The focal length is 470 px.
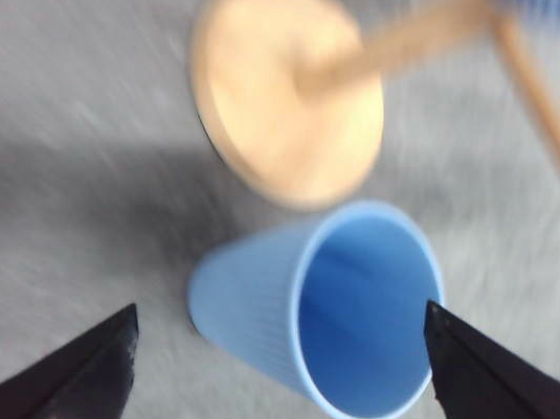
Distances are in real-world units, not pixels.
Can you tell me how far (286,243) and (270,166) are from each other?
105 millimetres

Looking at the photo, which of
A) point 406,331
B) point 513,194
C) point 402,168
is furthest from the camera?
point 513,194

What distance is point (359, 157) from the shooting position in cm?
32.7

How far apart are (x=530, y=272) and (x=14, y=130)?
45.5 centimetres

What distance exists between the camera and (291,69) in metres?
0.301

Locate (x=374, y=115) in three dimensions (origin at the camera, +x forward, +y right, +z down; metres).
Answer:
(0.340, 0.067, -0.068)

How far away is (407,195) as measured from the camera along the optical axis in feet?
1.226

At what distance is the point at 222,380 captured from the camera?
0.262 metres

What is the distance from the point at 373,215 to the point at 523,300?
1.102 ft

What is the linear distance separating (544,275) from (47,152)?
468mm

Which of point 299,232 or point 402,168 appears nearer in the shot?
point 299,232

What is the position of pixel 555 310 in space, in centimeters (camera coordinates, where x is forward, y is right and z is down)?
(48.9, 28.1, 10.4)

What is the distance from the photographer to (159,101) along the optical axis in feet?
0.853

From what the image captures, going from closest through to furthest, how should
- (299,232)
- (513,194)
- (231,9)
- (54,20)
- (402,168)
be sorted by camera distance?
1. (299,232)
2. (54,20)
3. (231,9)
4. (402,168)
5. (513,194)

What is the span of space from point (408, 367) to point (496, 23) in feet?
0.477

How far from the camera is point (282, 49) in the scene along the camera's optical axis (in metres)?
0.298

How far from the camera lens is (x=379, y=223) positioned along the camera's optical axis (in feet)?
0.664

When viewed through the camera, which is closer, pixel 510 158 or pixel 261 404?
pixel 261 404

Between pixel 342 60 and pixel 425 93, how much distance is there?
16.3 cm

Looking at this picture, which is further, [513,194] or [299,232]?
[513,194]

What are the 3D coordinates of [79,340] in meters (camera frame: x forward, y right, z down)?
(0.104, -0.043, 0.028)

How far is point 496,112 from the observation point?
46.4 centimetres

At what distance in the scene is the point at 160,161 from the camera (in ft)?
0.840
